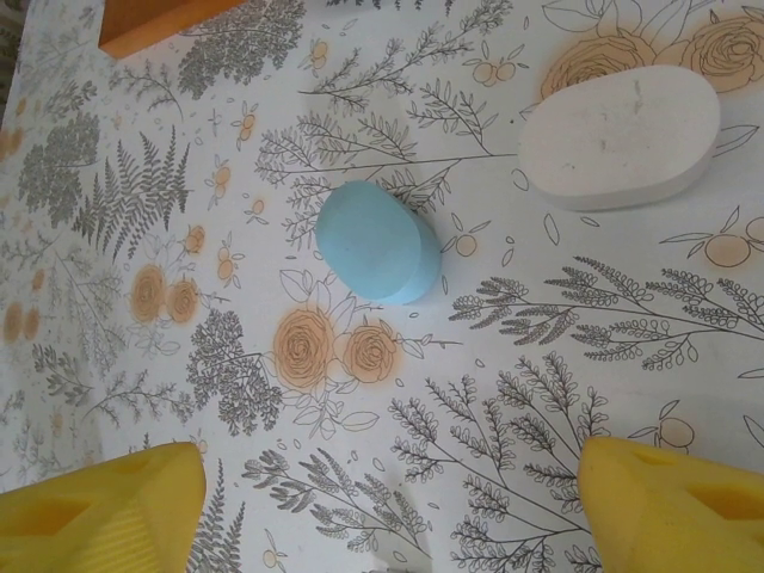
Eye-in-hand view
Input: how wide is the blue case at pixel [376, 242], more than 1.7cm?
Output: Yes.
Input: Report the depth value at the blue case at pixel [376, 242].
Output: 18.8cm or so.
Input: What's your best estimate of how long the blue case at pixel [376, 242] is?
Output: Looks like 6.1cm.
